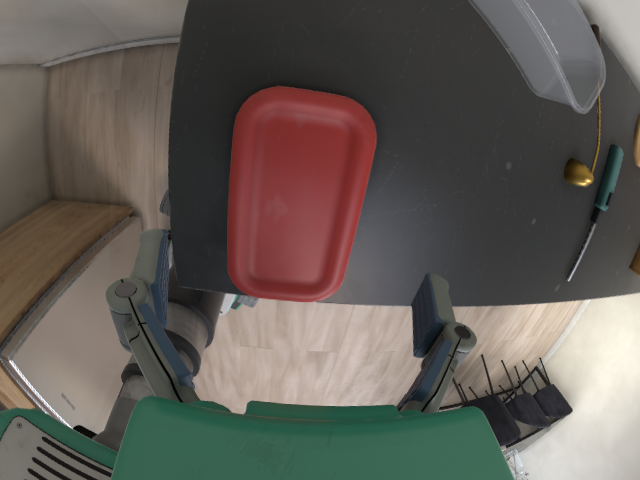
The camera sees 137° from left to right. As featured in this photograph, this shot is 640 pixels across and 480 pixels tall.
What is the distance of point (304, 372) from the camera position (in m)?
1.559

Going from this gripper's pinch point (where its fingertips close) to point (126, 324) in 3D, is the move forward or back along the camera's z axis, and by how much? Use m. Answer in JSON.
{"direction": "back", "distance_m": 0.061}

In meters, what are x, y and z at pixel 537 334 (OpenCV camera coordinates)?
(1.989, 0.864, 1.781)

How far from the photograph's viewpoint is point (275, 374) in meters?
1.550

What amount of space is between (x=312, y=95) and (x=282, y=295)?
0.521 feet

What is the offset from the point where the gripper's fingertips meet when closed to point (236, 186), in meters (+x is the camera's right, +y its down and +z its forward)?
(-0.048, -0.053, 0.053)

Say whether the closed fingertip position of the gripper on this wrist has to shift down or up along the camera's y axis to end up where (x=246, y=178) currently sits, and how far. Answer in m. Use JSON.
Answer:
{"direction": "up", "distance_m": 0.058}

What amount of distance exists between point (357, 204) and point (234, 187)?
0.089 m

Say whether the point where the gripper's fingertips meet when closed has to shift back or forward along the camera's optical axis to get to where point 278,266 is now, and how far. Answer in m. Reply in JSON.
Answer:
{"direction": "forward", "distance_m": 0.090}

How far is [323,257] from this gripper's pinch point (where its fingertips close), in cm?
9.1

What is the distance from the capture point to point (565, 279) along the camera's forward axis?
30.8 centimetres

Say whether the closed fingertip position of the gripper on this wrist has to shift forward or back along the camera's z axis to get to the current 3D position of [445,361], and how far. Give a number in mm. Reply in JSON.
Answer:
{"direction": "back", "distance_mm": 50}

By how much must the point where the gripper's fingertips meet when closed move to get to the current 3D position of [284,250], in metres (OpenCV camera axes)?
(-0.018, -0.007, 0.084)

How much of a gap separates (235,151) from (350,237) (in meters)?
0.105

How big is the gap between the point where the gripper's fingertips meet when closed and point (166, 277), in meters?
0.061

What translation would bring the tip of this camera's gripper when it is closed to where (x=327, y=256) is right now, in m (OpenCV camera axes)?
(0.016, -0.002, 0.090)

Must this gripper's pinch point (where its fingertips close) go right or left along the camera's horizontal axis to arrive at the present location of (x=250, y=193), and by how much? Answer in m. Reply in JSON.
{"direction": "left", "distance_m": 0.040}

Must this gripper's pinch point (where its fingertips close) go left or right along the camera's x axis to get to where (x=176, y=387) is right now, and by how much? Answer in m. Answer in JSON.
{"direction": "left", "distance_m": 0.025}

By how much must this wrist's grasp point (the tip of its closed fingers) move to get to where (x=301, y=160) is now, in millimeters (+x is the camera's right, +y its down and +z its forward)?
(-3, -70, 53)

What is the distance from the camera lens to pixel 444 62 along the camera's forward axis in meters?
0.169
